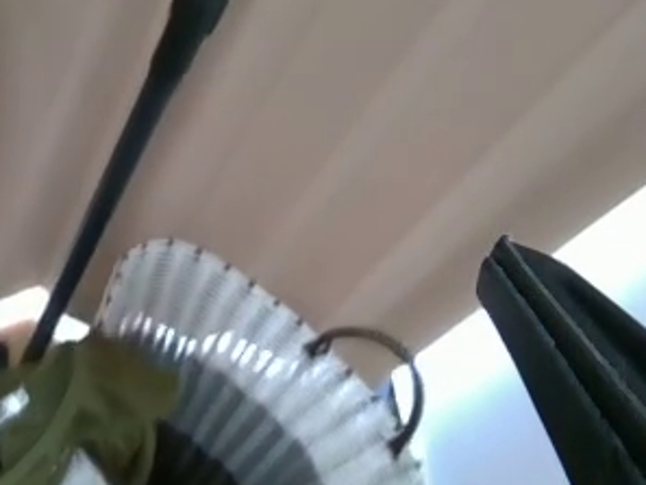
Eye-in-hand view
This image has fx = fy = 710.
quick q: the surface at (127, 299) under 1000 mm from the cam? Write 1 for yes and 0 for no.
1
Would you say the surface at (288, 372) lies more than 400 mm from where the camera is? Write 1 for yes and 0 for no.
1
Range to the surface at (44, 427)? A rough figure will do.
499 mm
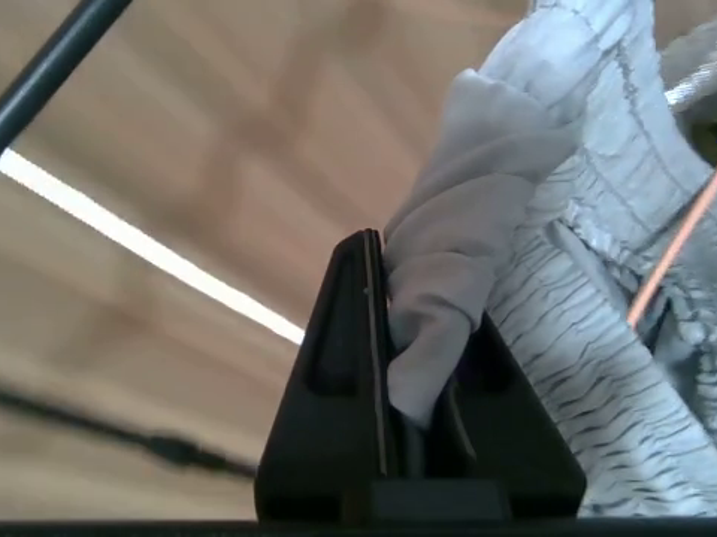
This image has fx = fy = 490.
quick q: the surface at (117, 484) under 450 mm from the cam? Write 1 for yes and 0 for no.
0
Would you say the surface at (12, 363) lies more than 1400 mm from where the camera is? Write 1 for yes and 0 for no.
0
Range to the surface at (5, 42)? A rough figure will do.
497 mm
